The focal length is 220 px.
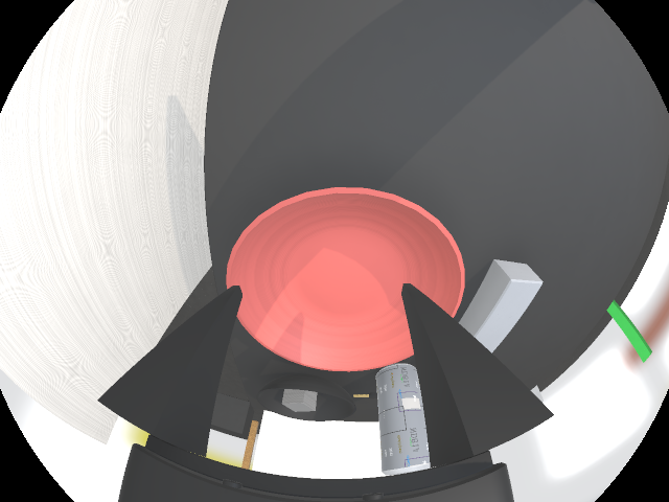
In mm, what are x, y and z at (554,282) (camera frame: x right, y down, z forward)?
(266, 38, 177)

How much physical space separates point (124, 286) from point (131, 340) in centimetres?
12.9

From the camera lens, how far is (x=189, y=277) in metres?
0.590

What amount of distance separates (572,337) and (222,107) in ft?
2.103

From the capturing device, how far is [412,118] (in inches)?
4.54

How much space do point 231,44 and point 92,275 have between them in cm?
41.5

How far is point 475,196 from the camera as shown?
0.451ft

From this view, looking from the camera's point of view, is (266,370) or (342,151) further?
(266,370)

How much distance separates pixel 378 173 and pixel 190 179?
58.2 centimetres

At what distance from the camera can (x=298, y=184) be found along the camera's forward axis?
141 mm

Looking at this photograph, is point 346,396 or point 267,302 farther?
point 346,396

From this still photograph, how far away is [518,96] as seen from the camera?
0.094 m

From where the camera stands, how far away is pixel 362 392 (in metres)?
0.291

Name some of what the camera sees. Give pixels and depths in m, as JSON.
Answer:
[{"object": "bowl", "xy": [342, 276], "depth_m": 0.172}, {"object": "key", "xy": [367, 395], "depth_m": 0.291}, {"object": "block", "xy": [500, 301], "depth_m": 0.148}, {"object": "can", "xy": [401, 420], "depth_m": 0.176}, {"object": "cube", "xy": [299, 400], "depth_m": 0.243}]

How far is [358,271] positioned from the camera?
6.66 inches

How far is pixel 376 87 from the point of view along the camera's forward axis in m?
0.107

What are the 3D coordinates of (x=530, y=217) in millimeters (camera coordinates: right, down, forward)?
(169, -29, 141)
